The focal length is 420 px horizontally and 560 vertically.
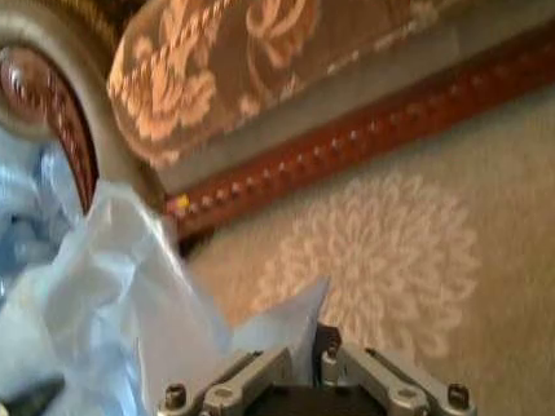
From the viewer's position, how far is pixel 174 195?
992 mm

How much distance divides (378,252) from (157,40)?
20.13 inches

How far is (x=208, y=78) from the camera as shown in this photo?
2.472 feet

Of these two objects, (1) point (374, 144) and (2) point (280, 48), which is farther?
(1) point (374, 144)

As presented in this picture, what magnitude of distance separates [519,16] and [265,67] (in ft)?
1.447

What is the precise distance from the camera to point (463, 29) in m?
0.729

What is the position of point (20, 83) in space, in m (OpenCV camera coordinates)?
(-0.547, -0.199, 0.887)

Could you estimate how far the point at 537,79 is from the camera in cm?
74.1

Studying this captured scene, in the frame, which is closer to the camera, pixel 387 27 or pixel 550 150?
pixel 387 27

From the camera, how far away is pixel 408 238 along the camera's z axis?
0.800 m

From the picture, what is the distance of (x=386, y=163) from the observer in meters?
0.972

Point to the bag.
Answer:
(108, 296)

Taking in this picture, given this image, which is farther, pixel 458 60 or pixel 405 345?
pixel 458 60

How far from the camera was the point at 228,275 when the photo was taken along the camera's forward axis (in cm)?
100.3

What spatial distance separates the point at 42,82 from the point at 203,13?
0.406 meters

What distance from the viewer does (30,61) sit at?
0.866 metres

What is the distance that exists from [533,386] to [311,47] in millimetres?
493

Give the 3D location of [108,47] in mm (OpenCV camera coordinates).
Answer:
(-355, -253, 876)
